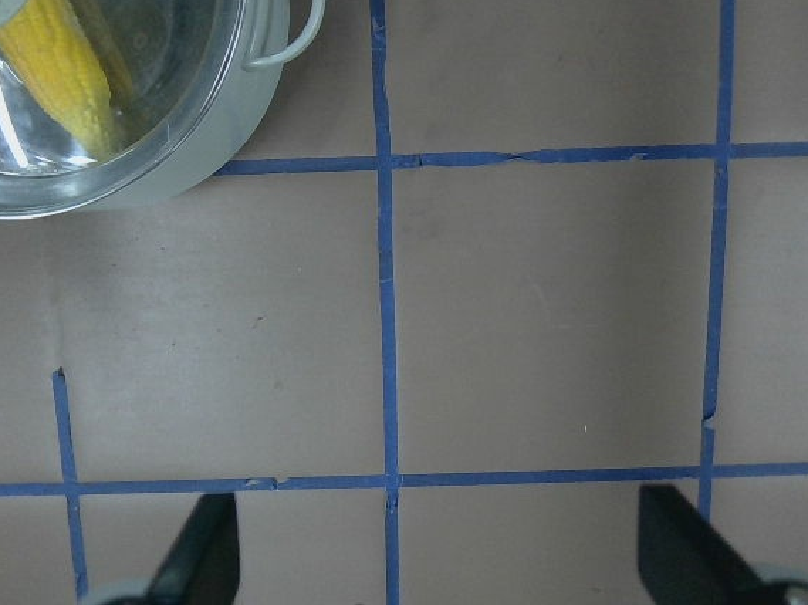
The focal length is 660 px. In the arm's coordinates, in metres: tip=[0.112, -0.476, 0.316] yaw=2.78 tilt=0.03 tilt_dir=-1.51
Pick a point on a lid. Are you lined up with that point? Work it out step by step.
Lid: pixel (67, 87)
Going straight down, the gripper lands at: (407, 304)
Gap right in the picture ~ -0.191 m
Gap up in the picture ~ 0.144 m
Picture right, in the arm's axes = (cos(yaw), sin(yaw)) = (cos(2.78), sin(2.78)) = (-0.935, 0.354)
Picture up, in the arm's axes = (-sin(yaw), cos(yaw)) = (-0.354, -0.935)
Move = gap right * picture right + gap up * picture up = -0.191 * (-0.935, 0.354) + 0.144 * (-0.354, -0.935) = (0.128, -0.202) m
New position = tip + move = (0.112, -0.476) + (0.128, -0.202) = (0.240, -0.678) m
Length of the move = sqrt(0.128**2 + (-0.202)**2) = 0.239 m
Lined up (within 0.02 m)? 0.239 >= 0.02, so no
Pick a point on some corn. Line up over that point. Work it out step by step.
Corn: pixel (46, 44)
Going straight down, the gripper lands at: (407, 304)
Gap right in the picture ~ -0.199 m
Gap up in the picture ~ 0.166 m
Picture right, in the arm's axes = (cos(yaw), sin(yaw)) = (cos(2.78), sin(2.78)) = (-0.935, 0.354)
Picture up, in the arm's axes = (-sin(yaw), cos(yaw)) = (-0.354, -0.935)
Move = gap right * picture right + gap up * picture up = -0.199 * (-0.935, 0.354) + 0.166 * (-0.354, -0.935) = (0.127, -0.226) m
New position = tip + move = (0.112, -0.476) + (0.127, -0.226) = (0.239, -0.702) m
Length of the move = sqrt(0.127**2 + (-0.226)**2) = 0.259 m
Lined up before moving (within 0.02 m)? 0.259 >= 0.02, so no
